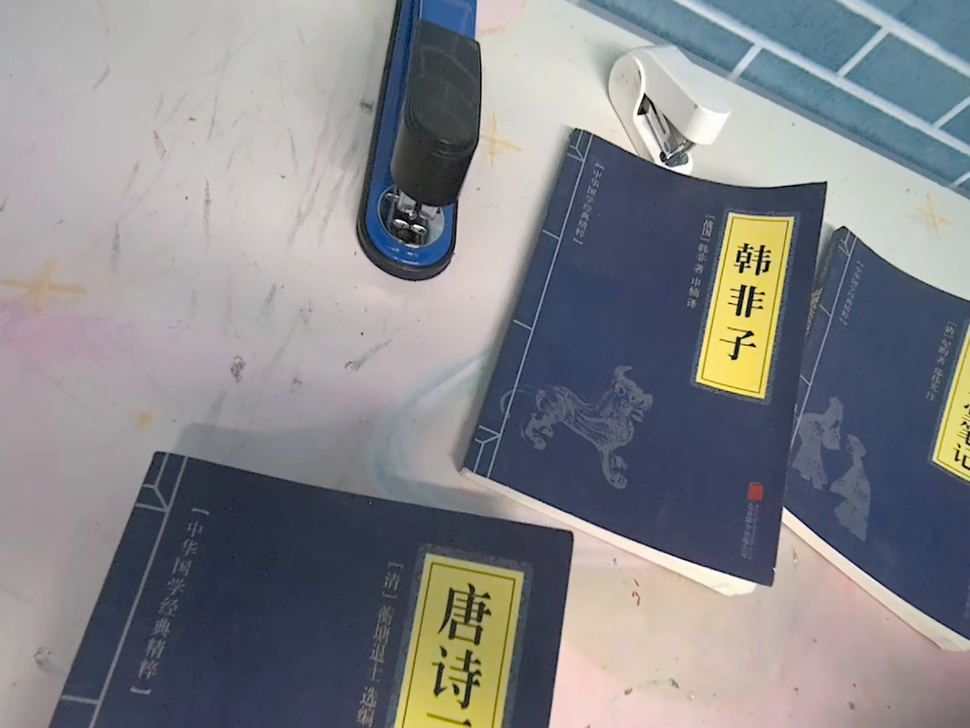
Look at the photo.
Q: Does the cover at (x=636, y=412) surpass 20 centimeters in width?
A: no
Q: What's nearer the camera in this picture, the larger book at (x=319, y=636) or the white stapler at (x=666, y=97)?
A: The larger book, it seems.
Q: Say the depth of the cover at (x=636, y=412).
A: That's 253 millimeters.
